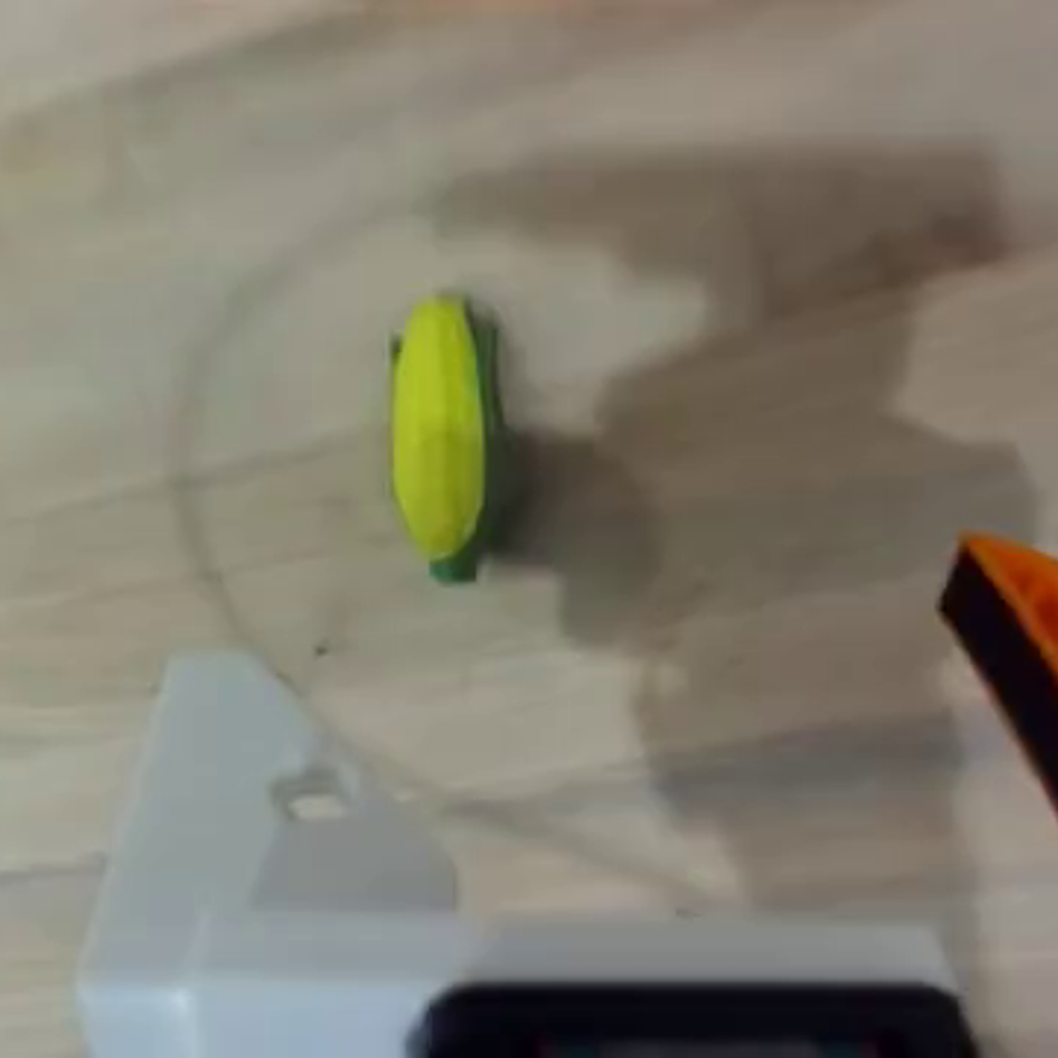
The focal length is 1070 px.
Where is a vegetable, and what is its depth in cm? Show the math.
Pixel: (439, 433)
Opposite edges: (449, 295), (449, 583)
Span in the image = 583 − 295 = 288 px
Real span ≈ 9.1 cm
Distance from the camera = focal length × real span ÷ span in the image = 1070 × 9.1 ÷ 288 = 33.8 cm
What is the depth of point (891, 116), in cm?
32.7
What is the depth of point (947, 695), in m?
0.353
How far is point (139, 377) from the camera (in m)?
0.388
